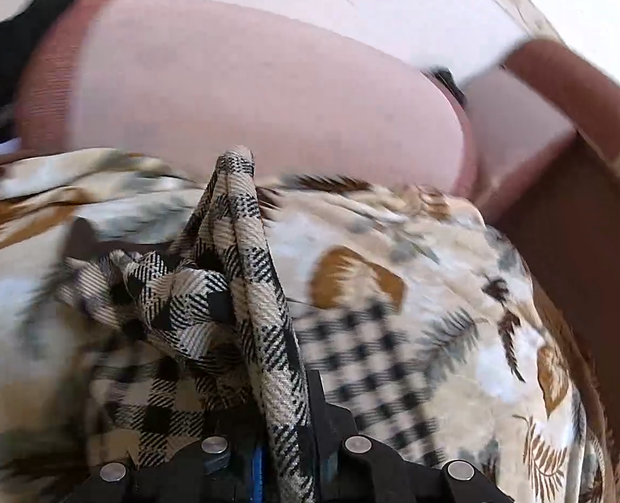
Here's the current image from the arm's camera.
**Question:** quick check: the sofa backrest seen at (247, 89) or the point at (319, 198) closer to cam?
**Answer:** The sofa backrest seen at (247, 89).

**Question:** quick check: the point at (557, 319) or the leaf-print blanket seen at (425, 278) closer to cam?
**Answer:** The leaf-print blanket seen at (425, 278).

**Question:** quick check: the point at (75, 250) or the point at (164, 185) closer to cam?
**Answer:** The point at (75, 250).

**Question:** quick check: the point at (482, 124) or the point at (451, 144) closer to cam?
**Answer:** The point at (451, 144).

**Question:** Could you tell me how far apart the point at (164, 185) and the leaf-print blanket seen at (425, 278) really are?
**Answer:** 367 millimeters.

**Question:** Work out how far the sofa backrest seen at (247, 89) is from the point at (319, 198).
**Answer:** 182 millimeters.

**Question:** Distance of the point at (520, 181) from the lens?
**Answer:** 646 millimeters.

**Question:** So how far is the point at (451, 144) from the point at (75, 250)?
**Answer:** 612 millimeters.

